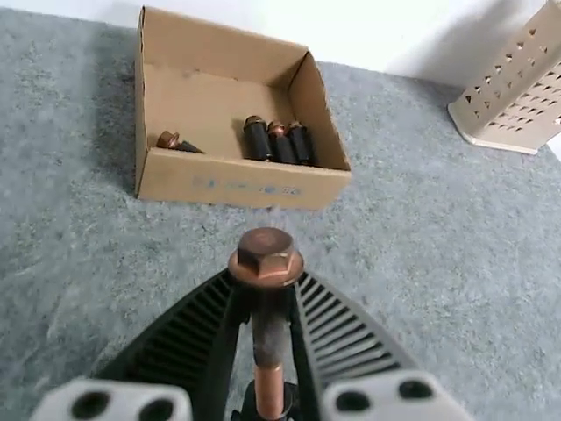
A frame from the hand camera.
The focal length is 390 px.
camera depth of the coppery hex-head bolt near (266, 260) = 11 cm
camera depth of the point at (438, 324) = 32 cm
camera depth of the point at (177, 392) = 7 cm
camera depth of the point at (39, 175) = 26 cm
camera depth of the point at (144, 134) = 26 cm
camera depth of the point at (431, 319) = 32 cm
